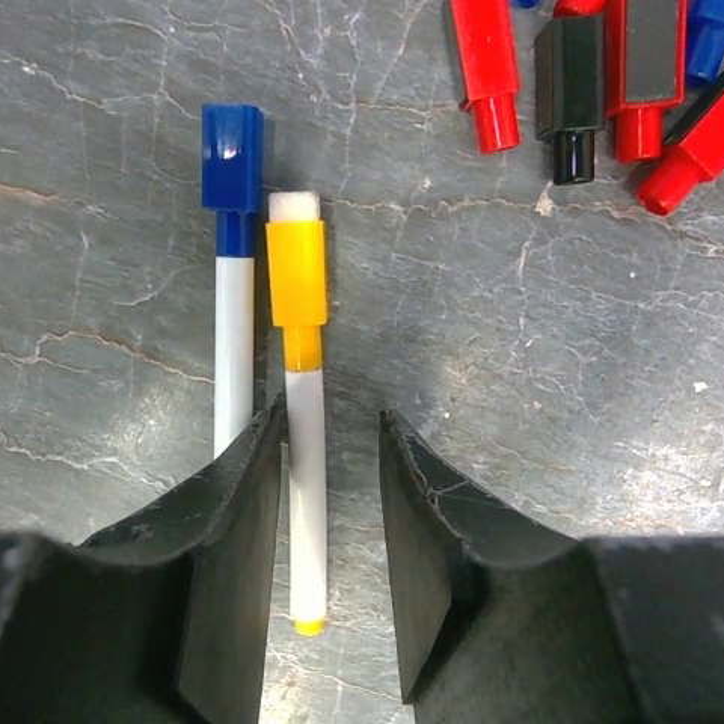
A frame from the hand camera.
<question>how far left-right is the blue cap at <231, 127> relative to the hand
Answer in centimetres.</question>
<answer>2.1 centimeters to the left.</answer>
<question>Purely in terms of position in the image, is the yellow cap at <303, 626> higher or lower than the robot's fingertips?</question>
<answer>Lower.</answer>
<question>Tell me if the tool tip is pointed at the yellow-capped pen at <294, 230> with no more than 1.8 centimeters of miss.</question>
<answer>No.</answer>
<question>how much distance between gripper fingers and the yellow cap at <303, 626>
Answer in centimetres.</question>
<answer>Around 5.4 centimeters.</answer>
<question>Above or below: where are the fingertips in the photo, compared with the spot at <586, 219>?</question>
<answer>Below.</answer>
